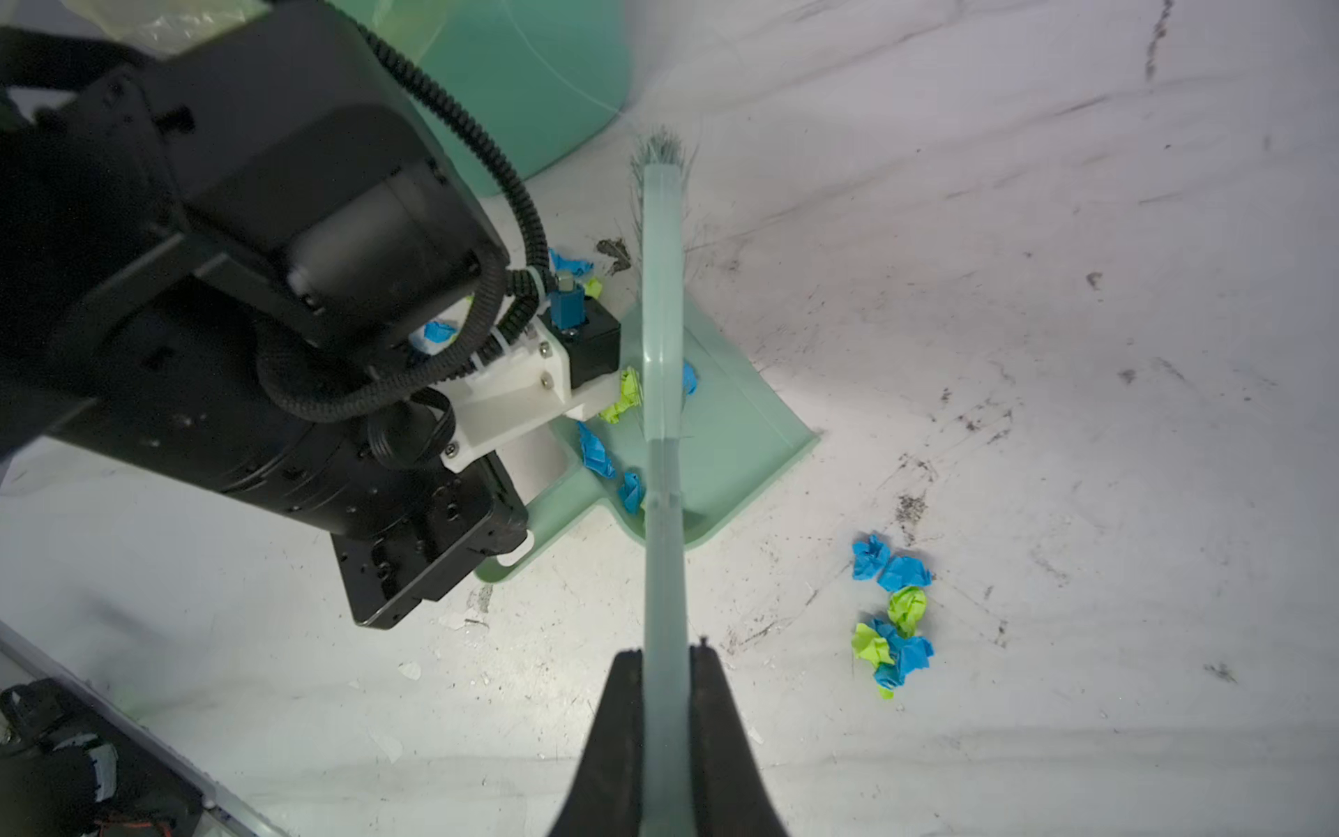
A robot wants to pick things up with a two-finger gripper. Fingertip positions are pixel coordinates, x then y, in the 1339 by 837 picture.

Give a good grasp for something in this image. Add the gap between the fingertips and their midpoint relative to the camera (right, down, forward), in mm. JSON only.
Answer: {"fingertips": [[817, 569], [960, 670]], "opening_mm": 85, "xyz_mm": [127, 112, 265]}

